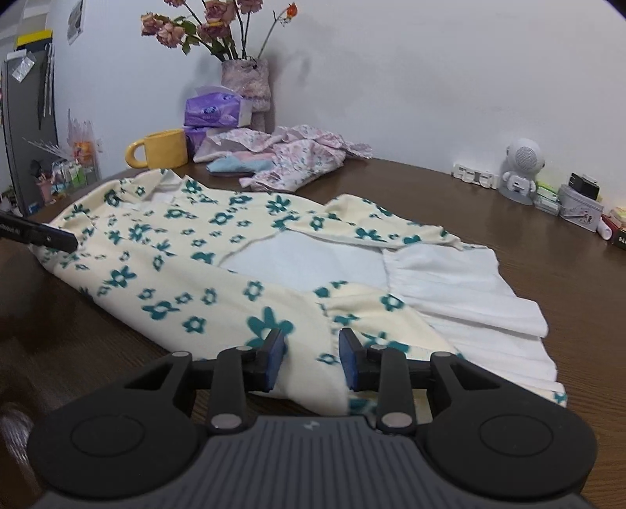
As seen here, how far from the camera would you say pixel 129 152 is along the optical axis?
513mm

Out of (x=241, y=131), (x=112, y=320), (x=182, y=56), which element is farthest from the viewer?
(x=182, y=56)

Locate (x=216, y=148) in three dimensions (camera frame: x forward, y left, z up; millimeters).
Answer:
(575, 210, 253)

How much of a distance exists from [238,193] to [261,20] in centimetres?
62.6

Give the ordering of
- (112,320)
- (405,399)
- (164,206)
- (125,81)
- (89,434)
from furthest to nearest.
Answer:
(125,81) → (164,206) → (112,320) → (405,399) → (89,434)

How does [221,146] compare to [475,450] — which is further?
[221,146]

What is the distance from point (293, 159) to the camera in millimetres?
430

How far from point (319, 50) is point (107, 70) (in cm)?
126.7

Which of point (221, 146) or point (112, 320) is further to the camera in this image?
point (221, 146)

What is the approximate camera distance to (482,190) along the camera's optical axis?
503 mm

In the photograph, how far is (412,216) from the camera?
359mm

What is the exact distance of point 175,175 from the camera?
405mm

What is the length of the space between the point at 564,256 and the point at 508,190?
0.244 meters

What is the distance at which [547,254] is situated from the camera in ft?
0.980

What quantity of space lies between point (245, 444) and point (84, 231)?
38.3 centimetres

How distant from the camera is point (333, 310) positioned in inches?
7.10

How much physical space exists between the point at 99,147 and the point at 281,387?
1897 millimetres

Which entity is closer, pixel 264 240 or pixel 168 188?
pixel 264 240

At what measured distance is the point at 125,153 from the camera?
20.19 inches

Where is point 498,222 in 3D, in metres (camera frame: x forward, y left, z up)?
(0.368, -0.274, 0.062)

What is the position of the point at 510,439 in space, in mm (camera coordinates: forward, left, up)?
(42, -40, -36)

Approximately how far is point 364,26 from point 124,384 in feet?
2.485

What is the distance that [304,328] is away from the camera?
0.169 metres
